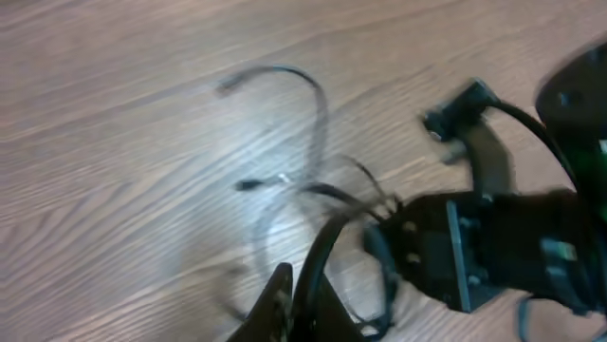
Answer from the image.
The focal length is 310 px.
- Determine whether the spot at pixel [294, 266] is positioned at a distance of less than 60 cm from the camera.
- Yes
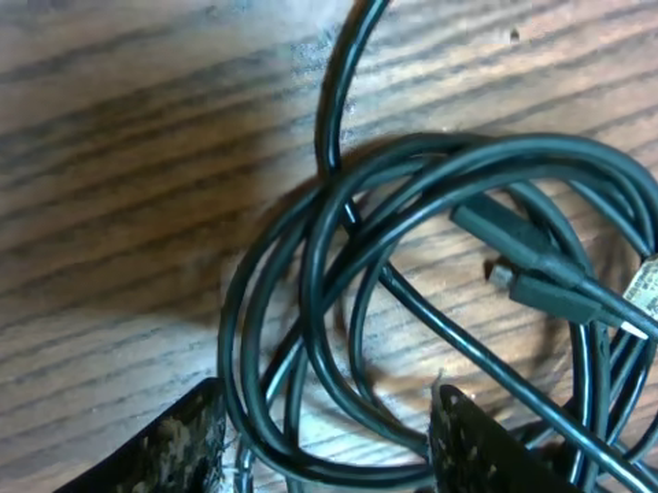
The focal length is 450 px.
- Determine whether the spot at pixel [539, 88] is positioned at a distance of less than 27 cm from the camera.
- Yes
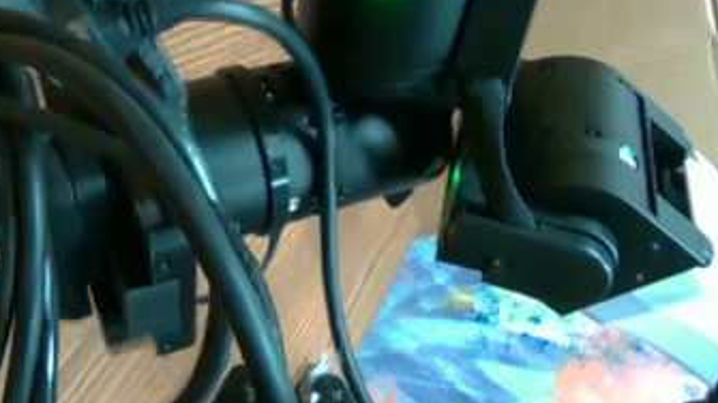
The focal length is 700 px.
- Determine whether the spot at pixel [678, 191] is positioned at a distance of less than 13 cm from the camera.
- No
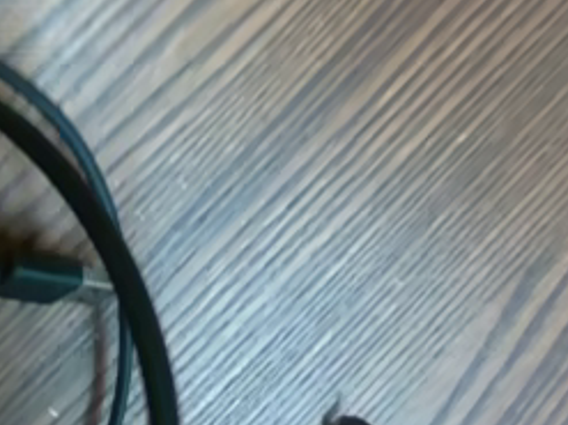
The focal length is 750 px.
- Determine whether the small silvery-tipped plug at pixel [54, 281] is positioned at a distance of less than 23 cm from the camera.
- Yes
